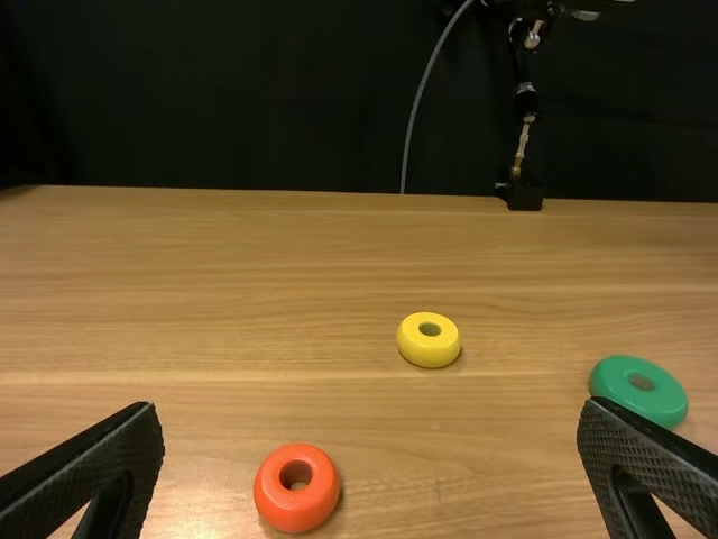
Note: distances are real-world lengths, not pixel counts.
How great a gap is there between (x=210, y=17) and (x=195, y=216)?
10.98 inches

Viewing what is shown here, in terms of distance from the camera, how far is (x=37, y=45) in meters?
0.58

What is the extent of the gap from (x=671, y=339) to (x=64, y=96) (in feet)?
2.58

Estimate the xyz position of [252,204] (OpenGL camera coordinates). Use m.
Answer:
(-0.139, 0.079, -0.555)

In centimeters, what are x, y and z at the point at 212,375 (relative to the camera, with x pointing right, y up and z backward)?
(-10.3, -7.4, -30.0)

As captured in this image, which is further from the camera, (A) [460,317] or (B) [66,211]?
(B) [66,211]

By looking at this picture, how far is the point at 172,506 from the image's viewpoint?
221 mm

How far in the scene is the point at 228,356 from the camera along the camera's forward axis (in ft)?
1.04

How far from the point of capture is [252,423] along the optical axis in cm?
26.8

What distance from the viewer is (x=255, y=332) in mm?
342

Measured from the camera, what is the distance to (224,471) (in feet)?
0.79

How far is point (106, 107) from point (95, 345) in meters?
0.46

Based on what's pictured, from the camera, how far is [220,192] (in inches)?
23.07

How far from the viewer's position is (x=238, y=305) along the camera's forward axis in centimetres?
37.1

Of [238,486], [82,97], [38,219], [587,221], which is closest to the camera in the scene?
[238,486]

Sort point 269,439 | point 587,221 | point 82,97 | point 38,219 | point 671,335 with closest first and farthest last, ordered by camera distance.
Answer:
point 269,439 < point 671,335 < point 38,219 < point 587,221 < point 82,97

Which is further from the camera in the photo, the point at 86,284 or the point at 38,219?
the point at 38,219

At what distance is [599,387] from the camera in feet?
0.96

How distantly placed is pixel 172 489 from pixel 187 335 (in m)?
0.13

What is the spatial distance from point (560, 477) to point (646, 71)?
677 mm

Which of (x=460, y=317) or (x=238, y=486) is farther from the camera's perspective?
(x=460, y=317)

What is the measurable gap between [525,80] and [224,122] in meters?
0.43

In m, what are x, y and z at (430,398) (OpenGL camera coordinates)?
(0.045, -0.088, -0.294)
